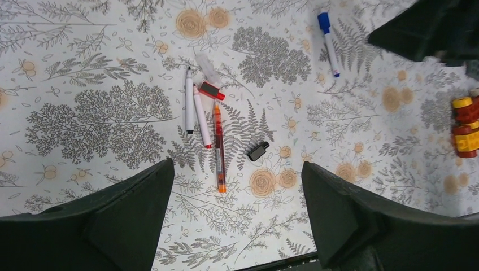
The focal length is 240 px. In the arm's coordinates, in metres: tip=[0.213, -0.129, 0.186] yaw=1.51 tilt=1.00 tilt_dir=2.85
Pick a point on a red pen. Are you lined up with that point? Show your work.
Red pen: at (217, 113)
Going straight down, the gripper lands at: (193, 163)
Offset right in the picture ≈ 0.028 m
Offset up in the picture ≈ 0.067 m
Picture right, in the arm's axes = (cos(yaw), sin(yaw)) = (cos(1.51), sin(1.51)) = (0.061, 0.998)
Picture up, in the arm's axes = (-sin(yaw), cos(yaw)) = (-0.998, 0.061)
Move = offset right * picture right + offset up * picture up = 0.028 * (0.061, 0.998) + 0.067 * (-0.998, 0.061) = (-0.065, 0.032) m
New position = tip + move = (0.213, -0.129) + (-0.065, 0.032) = (0.148, -0.097) m
Distance to move = sqrt((-0.065)^2 + 0.032^2) = 0.072 m
Lined up (within 0.02 m)? 0.072 >= 0.02, so no
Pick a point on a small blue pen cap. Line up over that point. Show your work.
Small blue pen cap: at (323, 18)
Going straight down, the gripper lands at: (193, 163)
Offset right in the picture ≈ 0.196 m
Offset up in the picture ≈ 0.230 m
Picture right, in the arm's axes = (cos(yaw), sin(yaw)) = (cos(1.51), sin(1.51)) = (0.061, 0.998)
Picture up, in the arm's axes = (-sin(yaw), cos(yaw)) = (-0.998, 0.061)
Move = offset right * picture right + offset up * picture up = 0.196 * (0.061, 0.998) + 0.230 * (-0.998, 0.061) = (-0.218, 0.210) m
New position = tip + move = (0.213, -0.129) + (-0.218, 0.210) = (-0.005, 0.081) m
Distance to move = sqrt((-0.218)^2 + 0.210^2) = 0.303 m
Lined up to begin with (within 0.02 m)? 0.303 >= 0.02, so no
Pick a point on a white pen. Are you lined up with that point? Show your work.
White pen: at (200, 112)
Going straight down, the gripper lands at: (193, 163)
Offset right in the picture ≈ 0.006 m
Offset up in the picture ≈ 0.065 m
Picture right, in the arm's axes = (cos(yaw), sin(yaw)) = (cos(1.51), sin(1.51)) = (0.061, 0.998)
Picture up, in the arm's axes = (-sin(yaw), cos(yaw)) = (-0.998, 0.061)
Move = offset right * picture right + offset up * picture up = 0.006 * (0.061, 0.998) + 0.065 * (-0.998, 0.061) = (-0.065, 0.010) m
New position = tip + move = (0.213, -0.129) + (-0.065, 0.010) = (0.148, -0.119) m
Distance to move = sqrt((-0.065)^2 + 0.010^2) = 0.066 m
Lined up (within 0.02 m)? 0.066 >= 0.02, so no
